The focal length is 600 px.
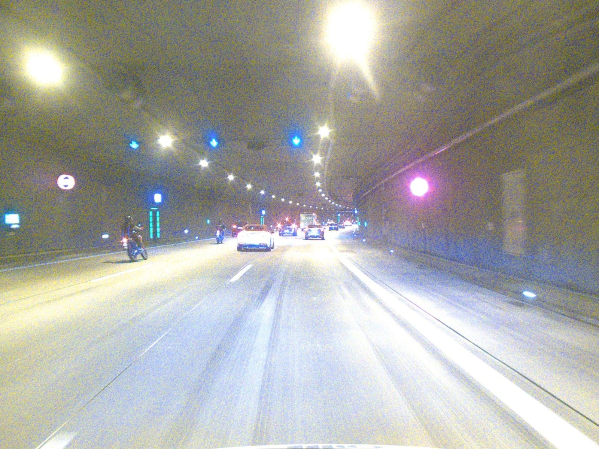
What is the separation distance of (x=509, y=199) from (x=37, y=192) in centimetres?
1801

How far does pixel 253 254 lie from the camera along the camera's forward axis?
2863 cm

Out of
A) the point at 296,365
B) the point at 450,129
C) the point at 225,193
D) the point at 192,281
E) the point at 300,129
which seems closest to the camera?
the point at 296,365

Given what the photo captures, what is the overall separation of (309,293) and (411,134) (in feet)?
50.0

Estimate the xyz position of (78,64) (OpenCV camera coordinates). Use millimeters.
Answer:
(-6072, -4186, 16588)

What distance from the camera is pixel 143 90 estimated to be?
57.2ft

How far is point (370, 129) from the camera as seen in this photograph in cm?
2520

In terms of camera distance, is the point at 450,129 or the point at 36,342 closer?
the point at 36,342

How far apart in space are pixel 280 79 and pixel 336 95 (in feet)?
9.45

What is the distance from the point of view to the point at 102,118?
22866 mm

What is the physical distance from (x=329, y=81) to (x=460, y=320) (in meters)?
11.3

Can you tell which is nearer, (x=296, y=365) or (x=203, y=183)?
(x=296, y=365)

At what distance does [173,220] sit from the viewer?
47706mm

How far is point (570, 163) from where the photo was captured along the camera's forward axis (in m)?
12.3

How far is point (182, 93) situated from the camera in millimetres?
20416

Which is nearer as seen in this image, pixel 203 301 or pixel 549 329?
pixel 549 329

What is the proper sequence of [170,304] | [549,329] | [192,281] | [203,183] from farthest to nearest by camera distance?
[203,183]
[192,281]
[170,304]
[549,329]

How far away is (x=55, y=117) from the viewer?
22617 mm

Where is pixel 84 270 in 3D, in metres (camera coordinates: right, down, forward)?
(-6.56, 1.34, 18.47)

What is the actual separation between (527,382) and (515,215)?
1029 cm

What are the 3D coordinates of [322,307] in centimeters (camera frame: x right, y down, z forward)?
(43, 145, 1104)

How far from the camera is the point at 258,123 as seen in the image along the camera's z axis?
2420 cm

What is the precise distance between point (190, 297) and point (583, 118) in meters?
8.44
